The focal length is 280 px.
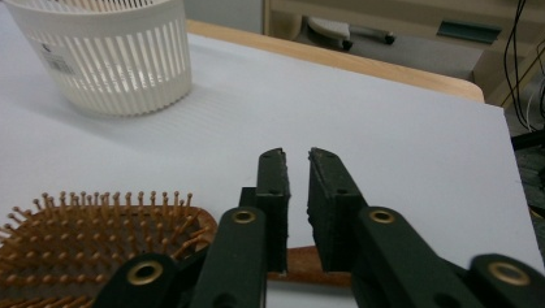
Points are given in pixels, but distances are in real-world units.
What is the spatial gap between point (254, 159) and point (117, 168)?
11.4cm

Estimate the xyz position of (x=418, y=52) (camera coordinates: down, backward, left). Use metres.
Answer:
(-0.667, -1.846, -0.956)

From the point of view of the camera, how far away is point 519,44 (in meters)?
1.10

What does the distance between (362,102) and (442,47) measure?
2019 mm

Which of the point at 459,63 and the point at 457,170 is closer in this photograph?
the point at 457,170

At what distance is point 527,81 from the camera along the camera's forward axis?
1164 millimetres

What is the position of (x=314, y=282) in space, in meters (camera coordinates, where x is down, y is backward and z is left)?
(0.076, -0.167, -0.025)

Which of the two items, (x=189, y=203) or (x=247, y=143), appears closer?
(x=189, y=203)

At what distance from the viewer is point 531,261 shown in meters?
0.19

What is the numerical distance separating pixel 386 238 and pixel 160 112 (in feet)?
0.91

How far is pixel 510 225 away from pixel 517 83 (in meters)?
1.34

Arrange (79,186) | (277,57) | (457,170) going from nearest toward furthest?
1. (79,186)
2. (457,170)
3. (277,57)

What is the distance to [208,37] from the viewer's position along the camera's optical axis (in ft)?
1.54

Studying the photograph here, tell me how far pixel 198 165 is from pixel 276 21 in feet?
4.92

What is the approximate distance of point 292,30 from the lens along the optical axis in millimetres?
1813

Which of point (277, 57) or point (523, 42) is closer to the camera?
point (277, 57)

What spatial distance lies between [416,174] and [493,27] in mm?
1258

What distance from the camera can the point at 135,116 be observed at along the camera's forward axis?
286 mm

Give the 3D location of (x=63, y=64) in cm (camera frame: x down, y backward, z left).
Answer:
(-7.8, -24.2, 18.1)

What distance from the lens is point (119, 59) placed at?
243 millimetres

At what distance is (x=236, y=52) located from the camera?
1.316 ft

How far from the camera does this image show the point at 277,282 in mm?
173

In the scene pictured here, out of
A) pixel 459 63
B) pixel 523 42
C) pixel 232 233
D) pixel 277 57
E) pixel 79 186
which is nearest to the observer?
pixel 232 233
